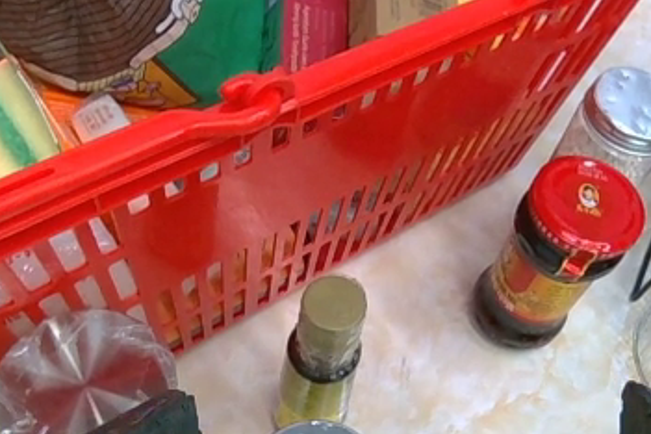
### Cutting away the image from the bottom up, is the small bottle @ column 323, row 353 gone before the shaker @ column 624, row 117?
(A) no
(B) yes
(B) yes

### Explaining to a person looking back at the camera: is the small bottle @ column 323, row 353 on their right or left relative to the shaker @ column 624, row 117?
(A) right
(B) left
(A) right

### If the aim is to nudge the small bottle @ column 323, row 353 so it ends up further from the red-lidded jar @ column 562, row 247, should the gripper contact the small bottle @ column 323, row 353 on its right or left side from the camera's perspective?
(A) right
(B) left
(A) right

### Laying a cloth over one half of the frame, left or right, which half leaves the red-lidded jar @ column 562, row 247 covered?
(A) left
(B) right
(B) right

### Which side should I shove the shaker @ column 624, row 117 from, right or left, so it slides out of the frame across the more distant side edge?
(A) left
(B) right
(B) right

